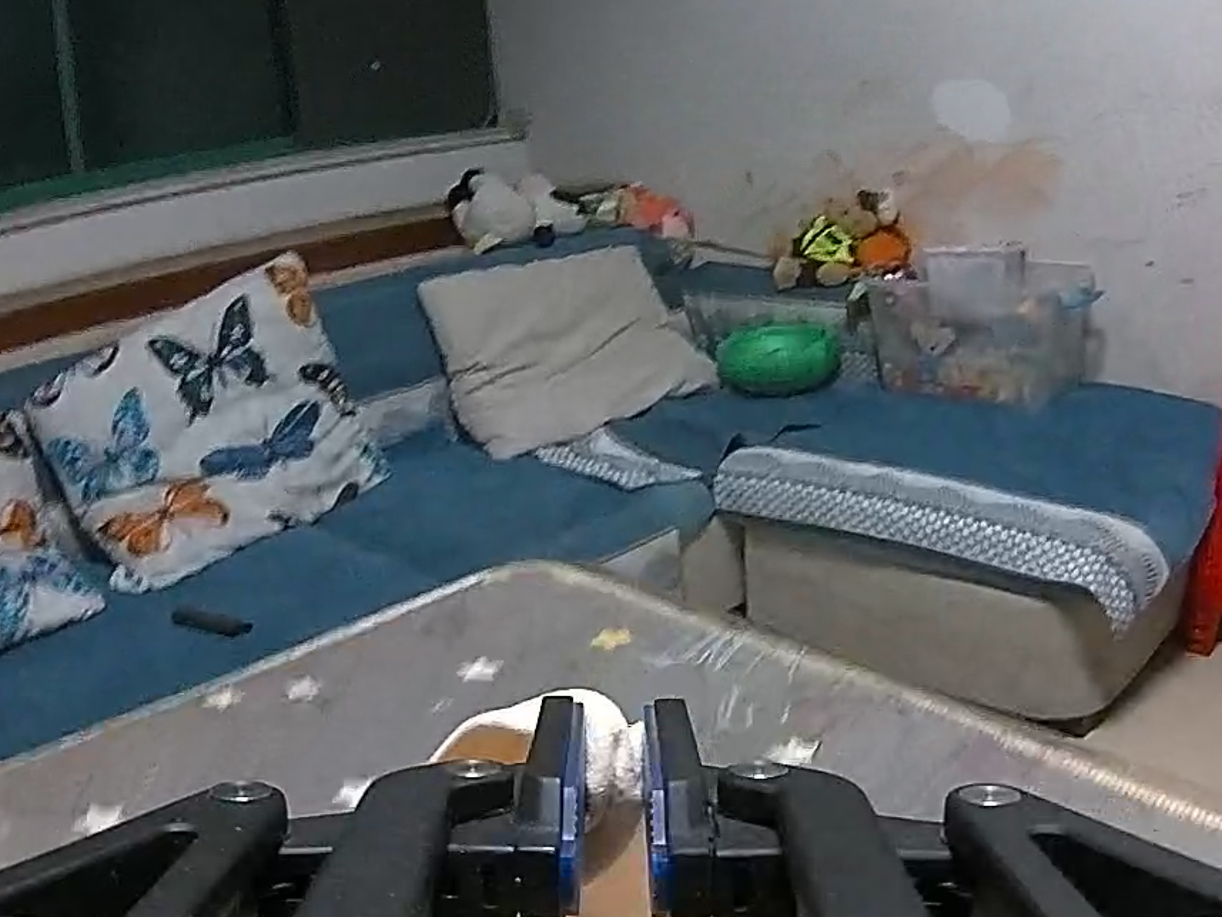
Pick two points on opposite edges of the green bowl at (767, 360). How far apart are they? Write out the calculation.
True size: about 25.9 cm
Edges: (718, 364), (838, 354)
Size in pixels = sqrt((838 - 718)^2 + (364 - 354)^2) = 120 px
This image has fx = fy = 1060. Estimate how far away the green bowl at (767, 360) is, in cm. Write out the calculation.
Distance from the camera = focal length * true size / size in pixels = 1060 * 25.9 / 120 = 228.8 cm
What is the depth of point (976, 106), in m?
2.072
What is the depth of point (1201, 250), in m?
1.804
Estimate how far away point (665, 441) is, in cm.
204.9
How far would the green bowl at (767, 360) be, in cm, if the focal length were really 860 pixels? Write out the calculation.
Distance from the camera = focal length * true size / size in pixels = 860 * 25.9 / 120 = 185.6 cm
